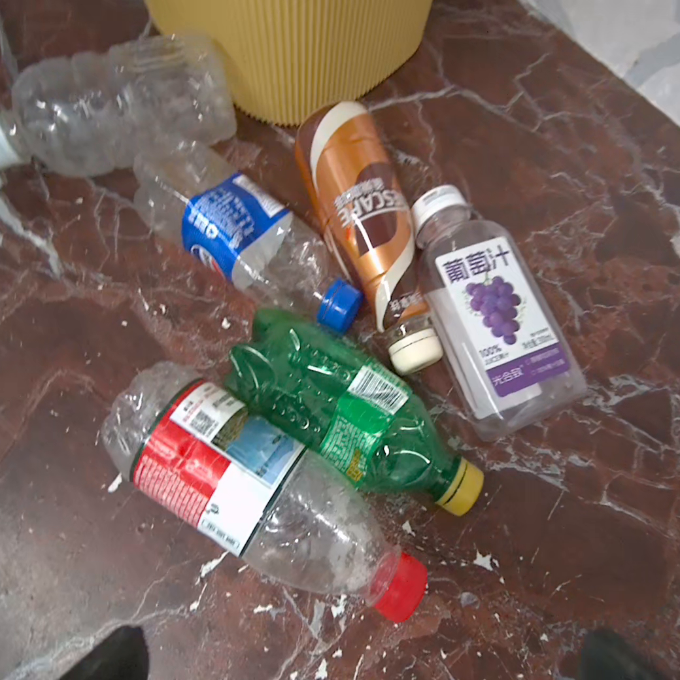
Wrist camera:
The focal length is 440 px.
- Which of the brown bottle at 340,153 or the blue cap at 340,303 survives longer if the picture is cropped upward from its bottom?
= the brown bottle
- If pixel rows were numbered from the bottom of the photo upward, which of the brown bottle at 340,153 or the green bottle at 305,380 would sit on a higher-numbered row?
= the brown bottle
